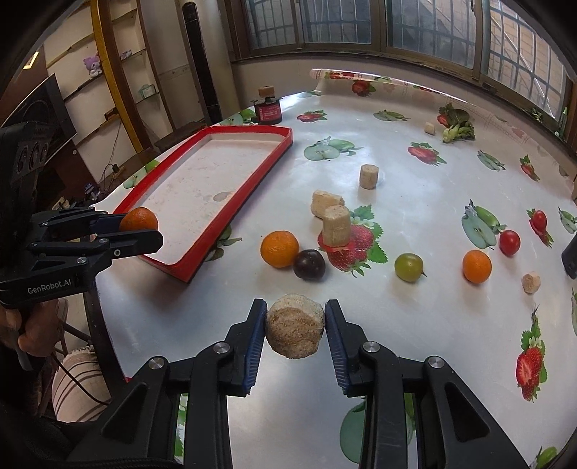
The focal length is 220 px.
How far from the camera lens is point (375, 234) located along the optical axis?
0.743 feet

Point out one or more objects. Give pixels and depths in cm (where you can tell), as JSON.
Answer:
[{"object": "red tomato", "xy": [509, 242]}, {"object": "tray", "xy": [213, 180], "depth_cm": 31.4}, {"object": "dark red jar", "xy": [269, 110], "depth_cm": 41.1}, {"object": "fruit-print tablecloth", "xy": [415, 318], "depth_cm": 16.7}, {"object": "orange", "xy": [139, 219], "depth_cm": 13.9}, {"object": "dark plum", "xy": [309, 264], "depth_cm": 18.8}]

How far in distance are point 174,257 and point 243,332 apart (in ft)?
0.624

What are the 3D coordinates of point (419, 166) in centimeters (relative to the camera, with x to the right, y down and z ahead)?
(20.1, -13.1, 29.8)

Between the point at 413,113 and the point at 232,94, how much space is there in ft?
5.977

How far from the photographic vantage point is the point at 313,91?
0.575m

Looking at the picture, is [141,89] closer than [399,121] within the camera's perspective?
No

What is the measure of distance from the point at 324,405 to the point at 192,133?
1.663 meters

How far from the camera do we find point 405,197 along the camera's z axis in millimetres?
256

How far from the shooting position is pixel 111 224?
14.4cm

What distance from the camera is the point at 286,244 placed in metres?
0.195

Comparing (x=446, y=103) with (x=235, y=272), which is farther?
(x=446, y=103)

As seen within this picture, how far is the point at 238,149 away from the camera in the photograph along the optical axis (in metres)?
0.368

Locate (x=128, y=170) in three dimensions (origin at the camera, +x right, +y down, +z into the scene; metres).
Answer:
(-1.419, -0.667, 1.419)

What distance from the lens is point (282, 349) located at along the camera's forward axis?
0.100 m

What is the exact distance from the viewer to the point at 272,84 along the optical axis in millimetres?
1538

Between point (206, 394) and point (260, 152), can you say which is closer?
point (206, 394)

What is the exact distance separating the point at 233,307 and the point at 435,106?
65.5 cm
